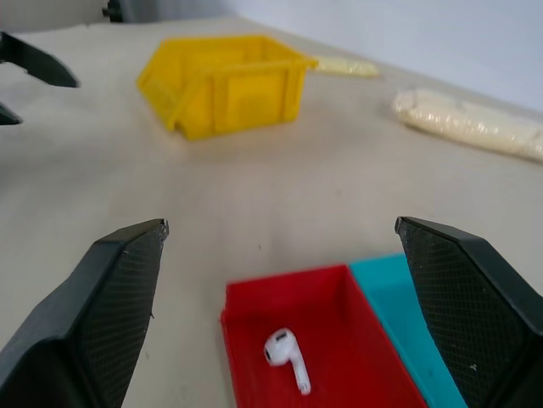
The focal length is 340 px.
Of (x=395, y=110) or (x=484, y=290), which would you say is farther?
(x=395, y=110)

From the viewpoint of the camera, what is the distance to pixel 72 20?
0.890 metres

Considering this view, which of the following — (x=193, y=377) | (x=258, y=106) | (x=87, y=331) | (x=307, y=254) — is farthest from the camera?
(x=258, y=106)

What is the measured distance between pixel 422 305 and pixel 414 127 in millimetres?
408

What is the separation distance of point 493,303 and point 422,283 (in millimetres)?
27

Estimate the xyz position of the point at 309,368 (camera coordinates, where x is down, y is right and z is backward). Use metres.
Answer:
(0.092, 0.024, -0.186)

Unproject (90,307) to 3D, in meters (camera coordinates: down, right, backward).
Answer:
(0.018, -0.031, -0.059)

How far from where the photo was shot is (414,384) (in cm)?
15.0

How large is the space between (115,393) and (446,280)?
0.247ft

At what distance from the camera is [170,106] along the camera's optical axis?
34.8 cm

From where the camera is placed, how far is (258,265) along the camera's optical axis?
0.244 metres

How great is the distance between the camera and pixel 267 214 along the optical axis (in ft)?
0.959

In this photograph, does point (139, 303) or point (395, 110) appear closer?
point (139, 303)

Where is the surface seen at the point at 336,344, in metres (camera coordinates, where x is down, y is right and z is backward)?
(0.083, 0.041, -0.198)

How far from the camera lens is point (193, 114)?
34.1cm

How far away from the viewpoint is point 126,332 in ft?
0.234

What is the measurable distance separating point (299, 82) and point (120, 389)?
0.372 m

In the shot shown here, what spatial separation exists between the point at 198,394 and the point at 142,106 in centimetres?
37.4

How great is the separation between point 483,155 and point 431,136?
63 millimetres

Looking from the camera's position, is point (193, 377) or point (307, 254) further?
point (307, 254)

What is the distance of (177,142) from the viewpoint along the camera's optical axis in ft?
1.239

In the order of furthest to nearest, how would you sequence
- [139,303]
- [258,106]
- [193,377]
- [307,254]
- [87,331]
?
[258,106], [307,254], [193,377], [139,303], [87,331]

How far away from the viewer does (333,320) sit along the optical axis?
0.209 m
